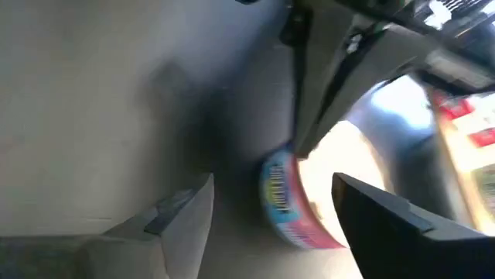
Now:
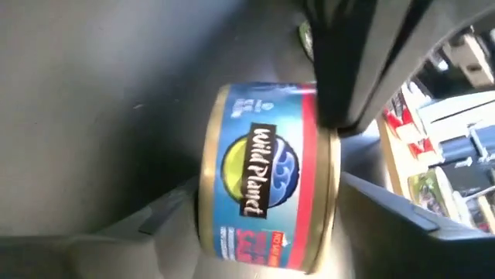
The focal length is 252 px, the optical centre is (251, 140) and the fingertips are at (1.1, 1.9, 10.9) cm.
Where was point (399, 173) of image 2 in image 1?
[459, 168]
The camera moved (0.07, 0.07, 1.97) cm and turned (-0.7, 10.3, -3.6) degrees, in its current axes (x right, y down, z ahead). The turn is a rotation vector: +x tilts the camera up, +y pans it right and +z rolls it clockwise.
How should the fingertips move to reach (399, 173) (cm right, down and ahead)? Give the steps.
Same point in image 1: (459, 168)
Lens distortion: small, but the point shifts too little to triangulate reliably
Estimated depth: about 31.3 cm
Right of the camera: about 18.6 cm
Down from the camera: about 4.2 cm
Offset = (right, down, depth) - fingertips = (18.6, 4.2, 31.3) - (1.1, 1.9, 10.9) = (17.5, 2.3, 20.4) cm
Would closing now pinch that exact spot? no
